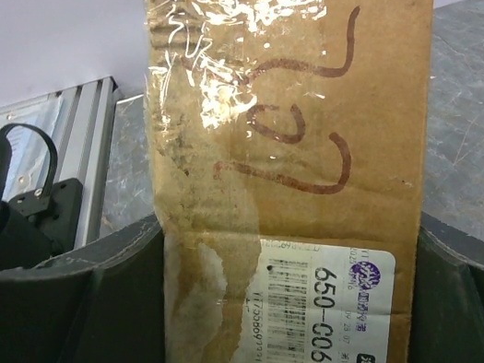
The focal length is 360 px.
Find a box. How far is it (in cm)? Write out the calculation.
Location: (286, 109)
Opposite edges: (150, 154), (423, 154)
Span in the image = 423 - 150 = 273 px
Real span ≈ 7.0 cm
Depth = focal length * real span / span in the image = 360 * 7.0 / 273 = 9.2 cm
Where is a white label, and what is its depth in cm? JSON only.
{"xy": [318, 302], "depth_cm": 9.4}
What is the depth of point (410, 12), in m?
0.084
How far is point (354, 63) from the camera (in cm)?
8.7
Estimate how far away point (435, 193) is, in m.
0.296
